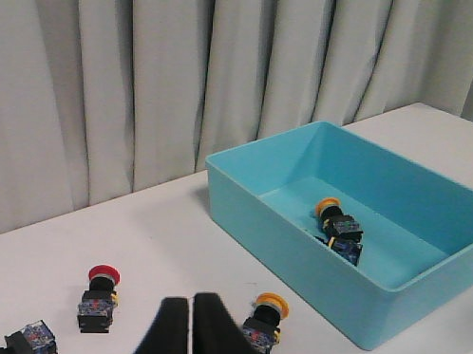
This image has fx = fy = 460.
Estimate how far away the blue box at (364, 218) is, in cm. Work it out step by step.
Actual size ≈ 31.1 cm
Edges: (271, 137), (453, 296)
Apparent size = √((453 - 271)² + (296 - 137)²) = 242 px
Distance from the camera = focal length × actual size / apparent size = 460 × 31.1 / 242 = 59.1 cm
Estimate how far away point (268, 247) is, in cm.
58.5
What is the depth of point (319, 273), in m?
0.515
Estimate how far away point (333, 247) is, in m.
0.588
